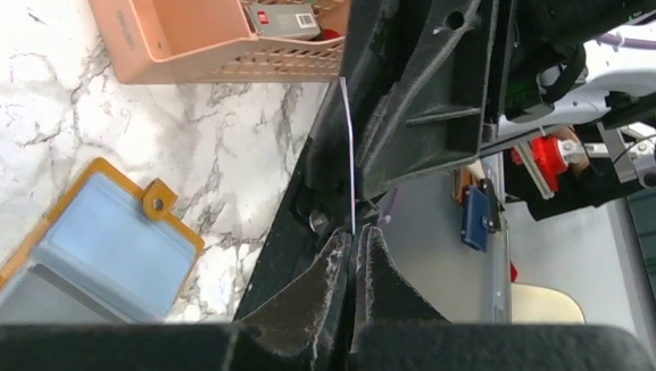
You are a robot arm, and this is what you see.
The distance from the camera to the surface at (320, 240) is 52.6 centimetres.
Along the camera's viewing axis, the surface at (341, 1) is 57.6 centimetres out.
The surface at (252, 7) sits 46.7 centimetres from the camera.
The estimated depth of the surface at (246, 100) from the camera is 50.8 centimetres.
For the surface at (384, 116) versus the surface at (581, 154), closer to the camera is the surface at (384, 116).
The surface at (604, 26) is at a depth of 25.2 centimetres.
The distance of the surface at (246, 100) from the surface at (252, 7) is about 9.2 centimetres.
